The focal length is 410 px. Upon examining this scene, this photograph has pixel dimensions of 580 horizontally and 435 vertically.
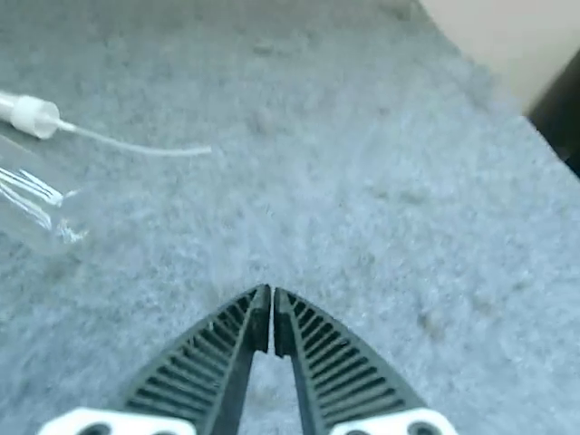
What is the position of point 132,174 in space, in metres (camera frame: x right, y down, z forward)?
(-0.108, -0.028, 0.264)

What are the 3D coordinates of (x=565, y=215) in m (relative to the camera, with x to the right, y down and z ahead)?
(0.233, -0.002, 0.360)

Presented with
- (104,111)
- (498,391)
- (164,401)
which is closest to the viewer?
(164,401)

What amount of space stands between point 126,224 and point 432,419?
0.214m

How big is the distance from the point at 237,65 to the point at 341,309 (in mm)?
230

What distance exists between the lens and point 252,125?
319 mm

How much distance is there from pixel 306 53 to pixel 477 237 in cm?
23.0

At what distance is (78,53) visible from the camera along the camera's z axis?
0.312 meters

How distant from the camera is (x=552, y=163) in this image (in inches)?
15.69

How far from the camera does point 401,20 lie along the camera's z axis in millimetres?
483

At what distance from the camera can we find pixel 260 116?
0.327 meters

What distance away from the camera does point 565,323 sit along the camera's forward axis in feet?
0.955

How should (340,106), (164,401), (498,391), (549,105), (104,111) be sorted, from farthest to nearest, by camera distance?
(549,105), (340,106), (104,111), (498,391), (164,401)

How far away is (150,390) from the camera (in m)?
0.082

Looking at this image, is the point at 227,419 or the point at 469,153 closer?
the point at 227,419

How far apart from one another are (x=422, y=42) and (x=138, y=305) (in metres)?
0.417

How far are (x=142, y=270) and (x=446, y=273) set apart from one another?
0.200 m

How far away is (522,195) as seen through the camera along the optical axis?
0.360 meters

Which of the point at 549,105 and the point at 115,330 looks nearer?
the point at 115,330

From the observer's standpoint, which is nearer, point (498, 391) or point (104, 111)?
point (498, 391)

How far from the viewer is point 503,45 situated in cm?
75.5

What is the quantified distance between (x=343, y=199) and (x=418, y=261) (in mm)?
69

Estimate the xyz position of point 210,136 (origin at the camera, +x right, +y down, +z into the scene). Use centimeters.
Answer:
(-6.6, -6.0, 30.1)
